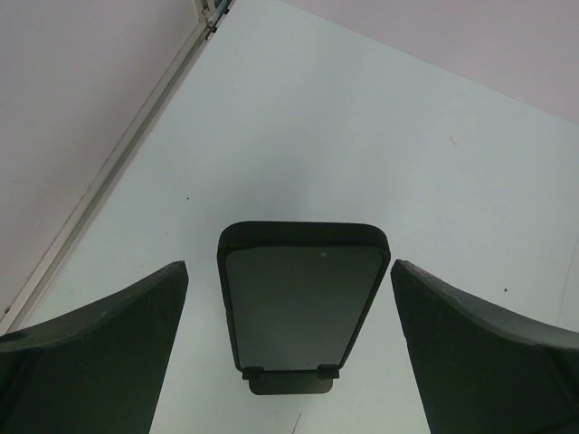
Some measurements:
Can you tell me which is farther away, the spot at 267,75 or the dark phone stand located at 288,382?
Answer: The spot at 267,75
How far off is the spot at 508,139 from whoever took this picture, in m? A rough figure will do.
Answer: About 0.36 meters
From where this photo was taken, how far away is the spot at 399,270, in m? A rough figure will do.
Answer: About 0.14 meters
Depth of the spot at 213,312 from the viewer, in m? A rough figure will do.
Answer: About 0.31 meters
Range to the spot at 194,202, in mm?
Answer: About 332 millimeters
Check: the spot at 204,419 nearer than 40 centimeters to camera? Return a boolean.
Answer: True
